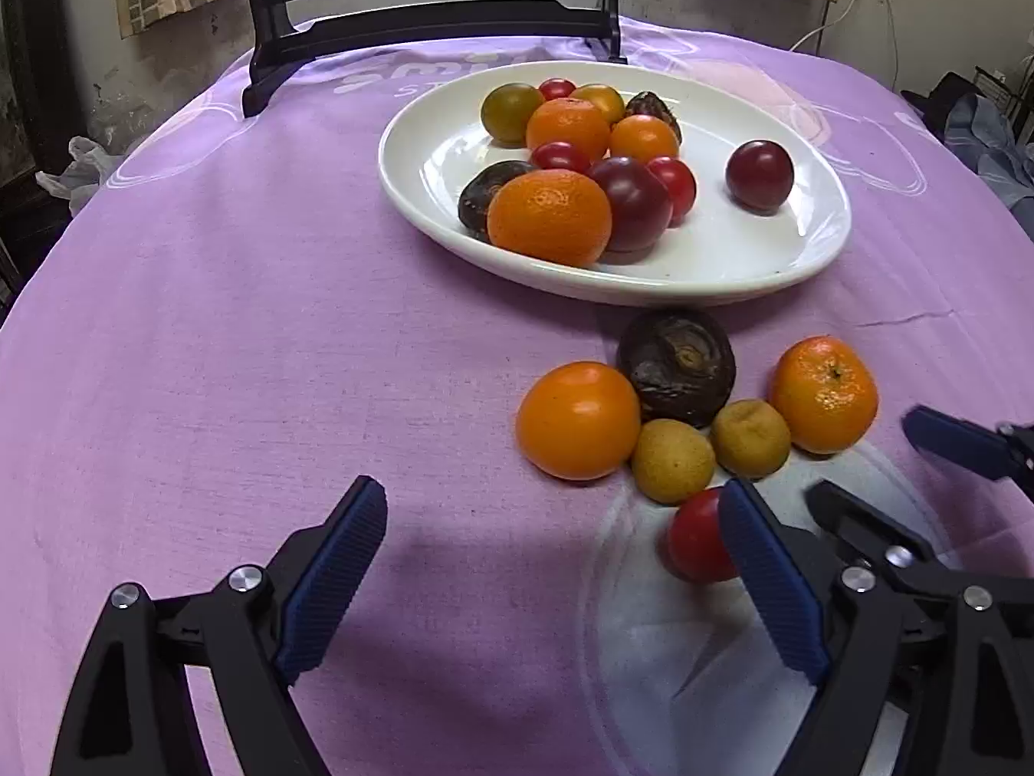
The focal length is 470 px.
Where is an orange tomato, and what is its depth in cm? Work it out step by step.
Position in the image: (577, 422)
Opposite edges: (556, 477), (602, 364)
Size in pixels = √((602 − 556)² + (477 − 364)²) = 122 px
Physical size ≈ 3.5 cm
Distance = focal length × physical size / size in pixels = 470 × 3.5 / 122 = 13.5 cm
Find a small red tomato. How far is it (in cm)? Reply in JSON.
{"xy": [674, 173], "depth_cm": 20.4}
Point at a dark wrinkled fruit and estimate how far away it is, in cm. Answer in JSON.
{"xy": [674, 356], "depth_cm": 15.3}
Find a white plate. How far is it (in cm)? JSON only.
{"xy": [730, 253], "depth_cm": 21.1}
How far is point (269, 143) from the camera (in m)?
0.27
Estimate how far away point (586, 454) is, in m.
0.13
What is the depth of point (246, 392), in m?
0.16
